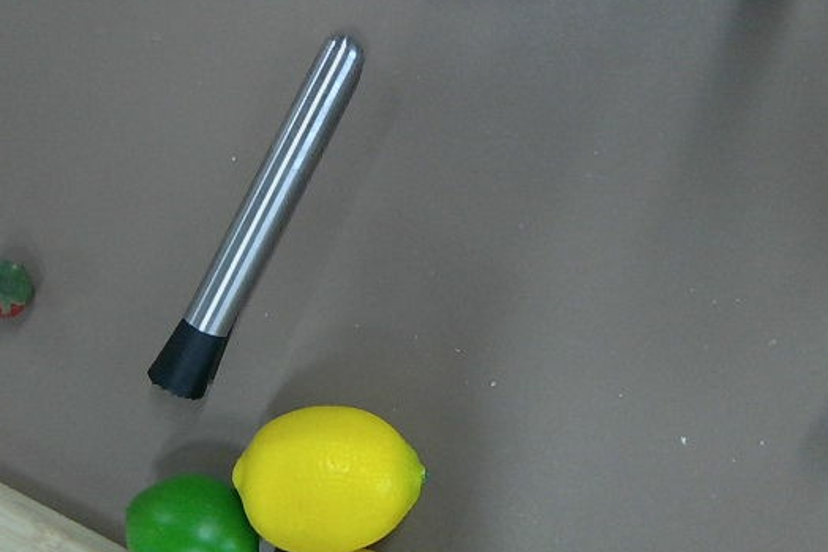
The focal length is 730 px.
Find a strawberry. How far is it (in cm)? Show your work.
Location: (0, 288)
Opposite edges: (0, 260), (0, 317)
Size in pixels = 317 - 260 = 57 px
Physical size ≈ 3.1 cm
Distance = focal length * physical size / size in pixels = 730 * 3.1 / 57 = 39.7 cm
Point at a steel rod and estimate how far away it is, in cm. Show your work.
Location: (259, 219)
Opposite edges: (171, 392), (357, 45)
Size in pixels = sqrt((357 - 171)^2 + (392 - 45)^2) = 394 px
Physical size ≈ 20.4 cm
Distance = focal length * physical size / size in pixels = 730 * 20.4 / 394 = 37.8 cm
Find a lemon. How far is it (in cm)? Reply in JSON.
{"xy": [329, 481], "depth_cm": 33.1}
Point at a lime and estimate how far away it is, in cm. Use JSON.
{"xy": [195, 519], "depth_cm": 35.2}
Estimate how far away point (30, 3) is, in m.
0.432
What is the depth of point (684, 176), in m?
0.374
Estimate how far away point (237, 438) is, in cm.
39.4
